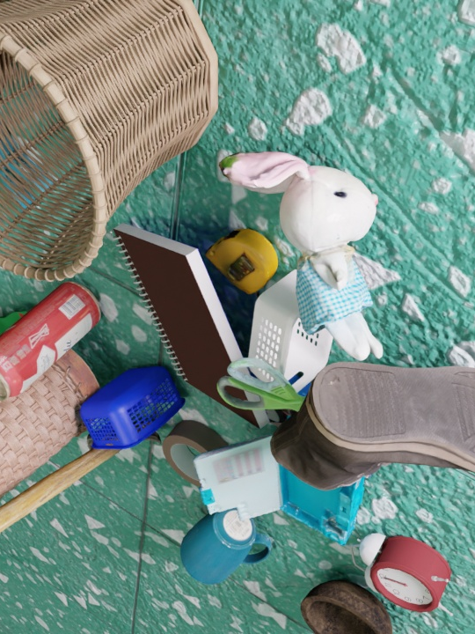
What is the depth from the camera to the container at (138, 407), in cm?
99.1
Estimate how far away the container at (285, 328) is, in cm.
78.0
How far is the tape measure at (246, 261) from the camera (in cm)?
78.7
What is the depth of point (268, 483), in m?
0.863
